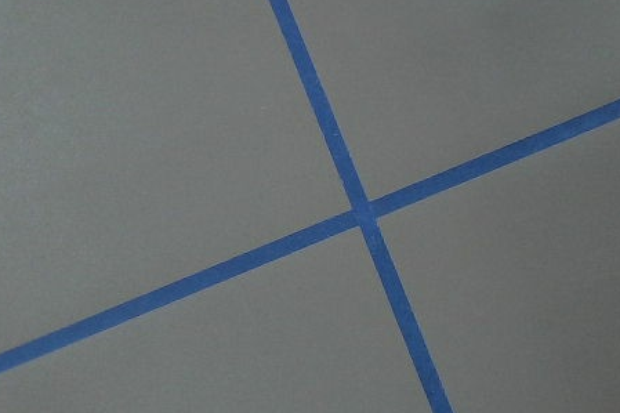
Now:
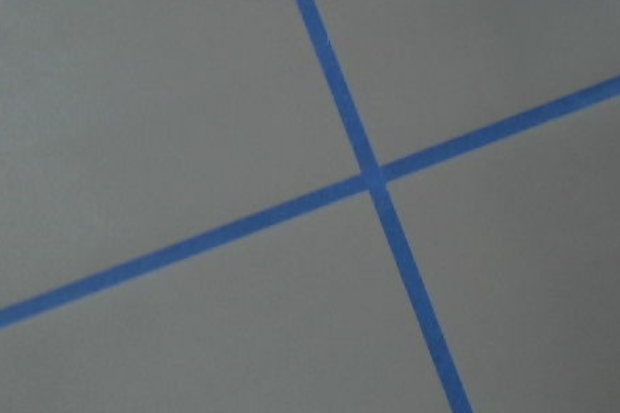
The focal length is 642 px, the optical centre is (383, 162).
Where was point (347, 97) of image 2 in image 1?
[336, 135]
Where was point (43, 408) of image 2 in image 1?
out of view
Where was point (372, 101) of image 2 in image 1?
[360, 138]
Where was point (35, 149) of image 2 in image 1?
[34, 193]
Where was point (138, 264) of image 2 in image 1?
[136, 303]
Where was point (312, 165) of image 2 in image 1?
[304, 202]
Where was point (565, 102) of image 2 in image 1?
[549, 135]
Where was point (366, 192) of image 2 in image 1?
[357, 228]
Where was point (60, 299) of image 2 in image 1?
[60, 339]
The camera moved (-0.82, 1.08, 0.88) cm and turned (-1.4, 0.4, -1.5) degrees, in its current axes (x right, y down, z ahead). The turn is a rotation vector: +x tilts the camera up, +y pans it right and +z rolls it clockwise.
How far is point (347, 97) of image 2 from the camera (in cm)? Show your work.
Match in image 1: (336, 135)
Lens distortion: small
Corrected for the turn = (336, 135) rotated by (1.4, -0.4, 1.5) degrees = (332, 118)
Shift in y = 118 − 97 = 21 px
Pixels from centre = 118 − 162 = -44 px
Depth = (focal length × move down − pixels from centre × move ahead) / shift = (642 × 1.08 − (-44) × 0.88) / 21 = (693.36 − (-38.72)) / 21 = 732.08 / 21 = 34.9 cm
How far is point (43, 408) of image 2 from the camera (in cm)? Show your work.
Match in image 1: out of view, so can't triangulate
Depth by eye ≈ 34.0 cm
